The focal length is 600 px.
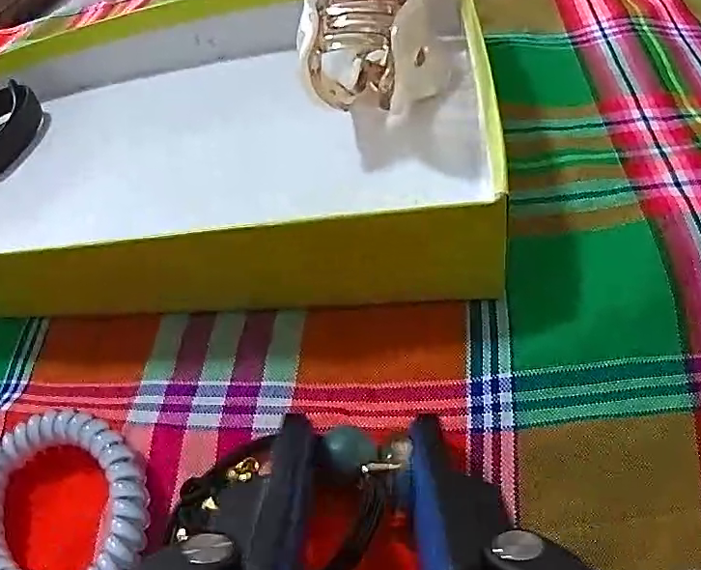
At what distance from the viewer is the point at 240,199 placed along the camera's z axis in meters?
0.185

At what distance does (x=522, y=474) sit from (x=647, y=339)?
45 mm

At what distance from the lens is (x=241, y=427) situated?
0.444 ft

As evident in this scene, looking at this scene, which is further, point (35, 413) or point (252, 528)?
point (35, 413)

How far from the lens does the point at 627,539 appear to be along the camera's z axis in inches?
4.05

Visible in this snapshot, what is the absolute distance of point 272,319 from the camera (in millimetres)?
154

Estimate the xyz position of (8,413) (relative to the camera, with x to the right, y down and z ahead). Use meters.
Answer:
(-0.097, 0.037, 0.147)

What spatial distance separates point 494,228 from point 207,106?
5.76 inches

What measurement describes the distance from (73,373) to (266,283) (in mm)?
64

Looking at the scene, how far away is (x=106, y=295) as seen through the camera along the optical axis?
0.154m

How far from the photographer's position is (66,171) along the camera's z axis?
216mm

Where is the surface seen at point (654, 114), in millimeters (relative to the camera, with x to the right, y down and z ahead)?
(105, -59, 180)

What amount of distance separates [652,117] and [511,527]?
0.511 ft

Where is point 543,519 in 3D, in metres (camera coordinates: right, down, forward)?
(0.039, 0.047, 0.109)

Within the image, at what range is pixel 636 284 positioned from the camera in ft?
0.455

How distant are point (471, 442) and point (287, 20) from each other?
19.4 centimetres

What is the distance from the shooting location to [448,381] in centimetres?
13.4

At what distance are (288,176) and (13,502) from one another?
5.03 inches

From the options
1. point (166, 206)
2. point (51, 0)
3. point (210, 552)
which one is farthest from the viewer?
point (51, 0)

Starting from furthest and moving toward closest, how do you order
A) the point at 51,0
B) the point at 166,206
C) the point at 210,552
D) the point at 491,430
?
1. the point at 51,0
2. the point at 166,206
3. the point at 491,430
4. the point at 210,552

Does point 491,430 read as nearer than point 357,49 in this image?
Yes

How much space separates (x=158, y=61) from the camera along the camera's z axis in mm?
253

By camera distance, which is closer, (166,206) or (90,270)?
(90,270)
